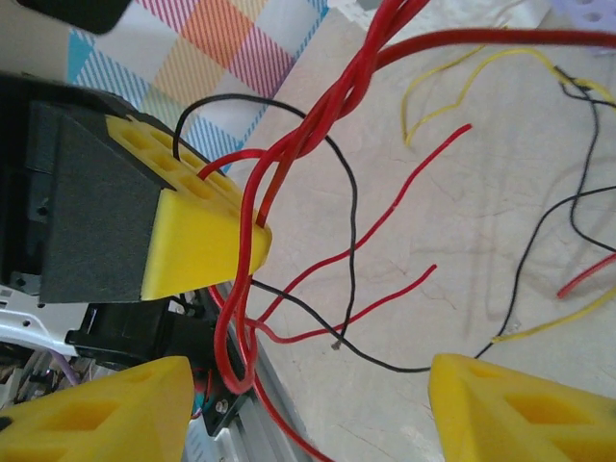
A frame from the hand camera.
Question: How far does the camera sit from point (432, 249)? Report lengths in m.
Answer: 0.284m.

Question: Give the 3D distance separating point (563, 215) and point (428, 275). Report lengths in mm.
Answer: 93mm.

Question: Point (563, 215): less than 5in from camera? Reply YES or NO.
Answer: NO.

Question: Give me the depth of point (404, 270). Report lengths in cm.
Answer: 29.5cm.

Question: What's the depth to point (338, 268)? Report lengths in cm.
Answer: 35.2cm.

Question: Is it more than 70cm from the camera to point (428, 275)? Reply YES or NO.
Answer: NO.

